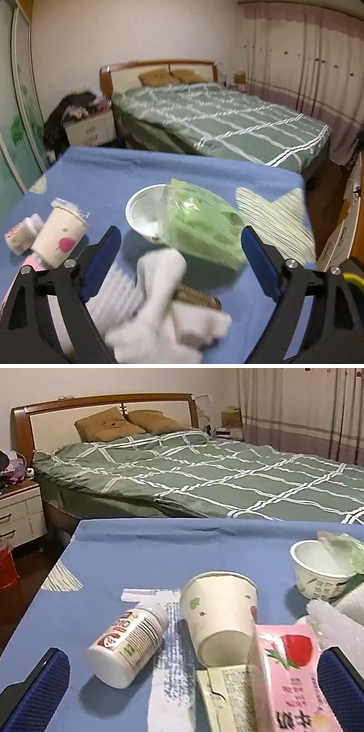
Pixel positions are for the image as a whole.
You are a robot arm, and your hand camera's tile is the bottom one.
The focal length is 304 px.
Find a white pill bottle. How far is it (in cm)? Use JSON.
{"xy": [130, 644], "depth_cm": 25.0}
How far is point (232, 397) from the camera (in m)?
3.25
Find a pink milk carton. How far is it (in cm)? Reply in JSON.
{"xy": [295, 713], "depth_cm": 15.9}
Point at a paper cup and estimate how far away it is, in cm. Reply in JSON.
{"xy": [222, 619], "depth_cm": 26.1}
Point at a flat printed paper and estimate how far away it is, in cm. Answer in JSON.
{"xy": [172, 688], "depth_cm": 25.9}
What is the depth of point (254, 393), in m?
3.03
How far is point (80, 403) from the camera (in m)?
2.07
